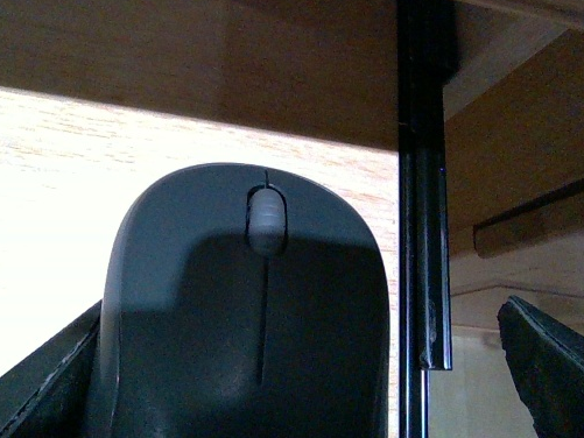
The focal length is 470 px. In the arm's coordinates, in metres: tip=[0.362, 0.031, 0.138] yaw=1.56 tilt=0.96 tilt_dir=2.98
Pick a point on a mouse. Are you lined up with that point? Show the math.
Mouse: pixel (245, 358)
Spot straight below the gripper: (305, 315)
Offset right in the picture: about -0.015 m
Offset up in the picture: about -0.010 m
Picture right, in the arm's axes = (cos(yaw), sin(yaw)) = (cos(1.56), sin(1.56)) = (0.011, 1.000)
Picture up, in the arm's axes = (-sin(yaw), cos(yaw)) = (-1.000, 0.011)
Move = offset right * picture right + offset up * picture up = -0.015 * (0.011, 1.000) + (-0.010) * (-1.000, 0.011) = (0.010, -0.015) m
New position = tip + move = (0.362, 0.031) + (0.010, -0.015) = (0.372, 0.016) m
Length of the move = sqrt(0.010^2 + (-0.015)^2) = 0.018 m
Lined up (within 0.02 m)? 0.018 < 0.02, so yes
